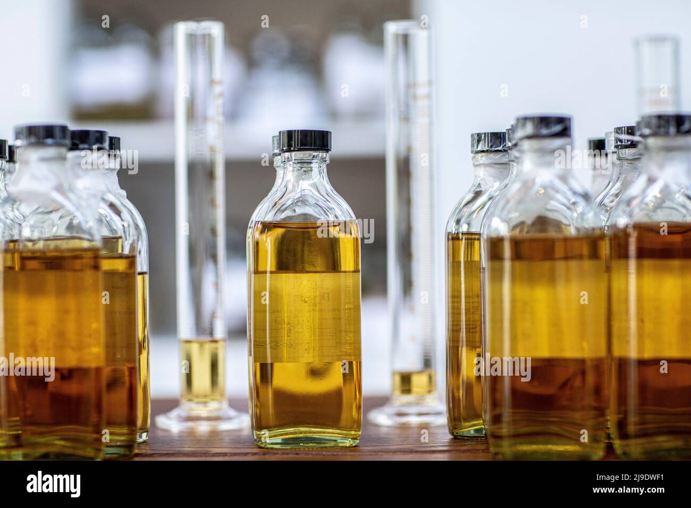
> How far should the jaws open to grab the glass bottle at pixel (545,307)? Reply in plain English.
I'd put it at 5.8 cm.
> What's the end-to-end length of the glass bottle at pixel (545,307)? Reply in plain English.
16.5 cm, roughly.
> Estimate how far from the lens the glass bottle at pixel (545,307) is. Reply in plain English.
58.0 cm or so.
